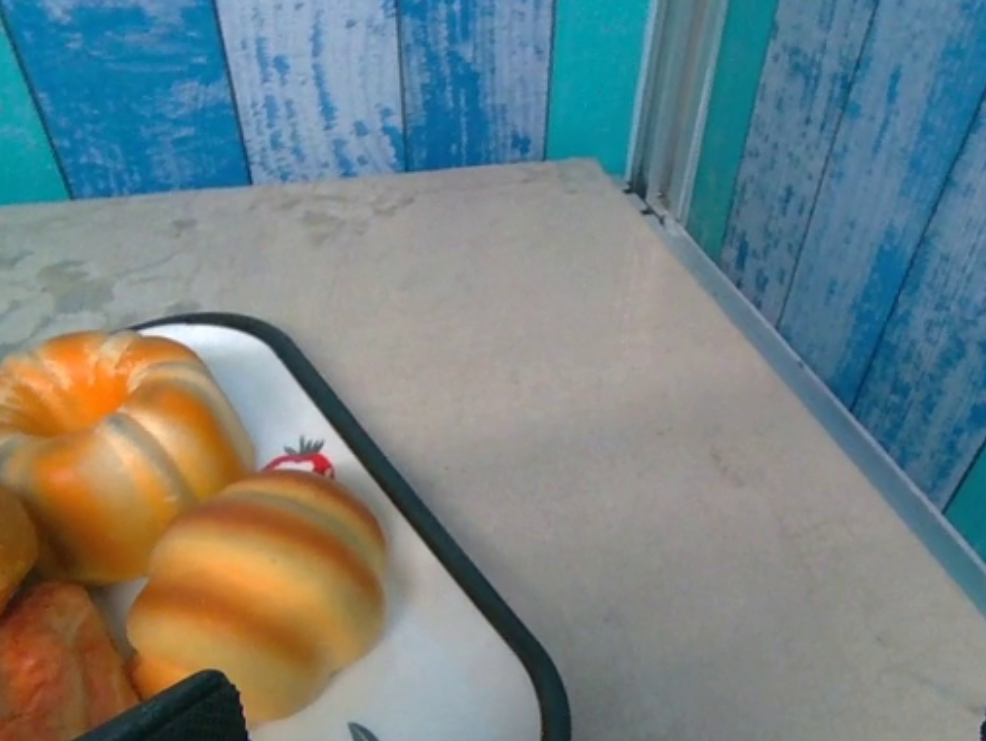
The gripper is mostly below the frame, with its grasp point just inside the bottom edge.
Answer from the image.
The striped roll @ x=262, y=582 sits 5.8 in from the gripper's fingertips.
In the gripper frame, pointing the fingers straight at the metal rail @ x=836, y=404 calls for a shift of 5.1 in to the right and 4.2 in down.
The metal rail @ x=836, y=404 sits 14.7 in from the gripper's fingertips.
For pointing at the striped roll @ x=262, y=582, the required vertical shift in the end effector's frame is down.
